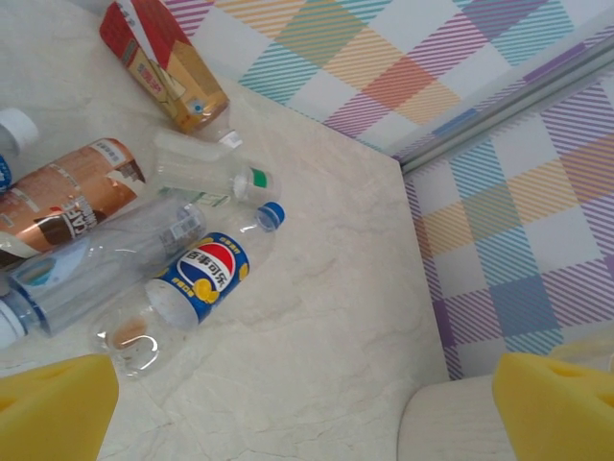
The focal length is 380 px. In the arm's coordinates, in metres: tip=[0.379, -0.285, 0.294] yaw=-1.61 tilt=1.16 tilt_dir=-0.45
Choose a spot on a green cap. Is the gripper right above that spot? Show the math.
Green cap: at (259, 179)
Going straight down, the gripper lands at: (43, 430)
Gap right in the image ≈ 0.123 m
Gap up in the image ≈ 0.253 m
Image right, in the arm's axes = (cos(yaw), sin(yaw)) = (cos(-1.61), sin(-1.61)) = (-0.039, -0.999)
Image up, in the arm's axes = (-sin(yaw), cos(yaw)) = (0.999, -0.039)
Move = gap right * image right + gap up * image up = 0.123 * (-0.039, -0.999) + 0.253 * (0.999, -0.039) = (0.248, -0.133) m
Target = tip + move = (0.379, -0.285) + (0.248, -0.133) = (0.627, -0.418) m
Distance to move = sqrt(0.248^2 + (-0.133)^2) = 0.281 m
Lined up (within 0.02 m)? 0.281 >= 0.02, so no
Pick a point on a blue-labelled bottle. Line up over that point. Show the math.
Blue-labelled bottle: at (203, 279)
Going straight down, the gripper lands at: (43, 430)
Gap right in the image ≈ 0.071 m
Gap up in the image ≈ 0.115 m
Image right, in the arm's axes = (cos(yaw), sin(yaw)) = (cos(-1.61), sin(-1.61)) = (-0.039, -0.999)
Image up, in the arm's axes = (-sin(yaw), cos(yaw)) = (0.999, -0.039)
Move = gap right * image right + gap up * image up = 0.071 * (-0.039, -0.999) + 0.115 * (0.999, -0.039) = (0.112, -0.075) m
Target = tip + move = (0.379, -0.285) + (0.112, -0.075) = (0.491, -0.360) m
Distance to move = sqrt(0.112^2 + (-0.075)^2) = 0.135 m
Already lined up (within 0.02 m)? 0.135 >= 0.02, so no
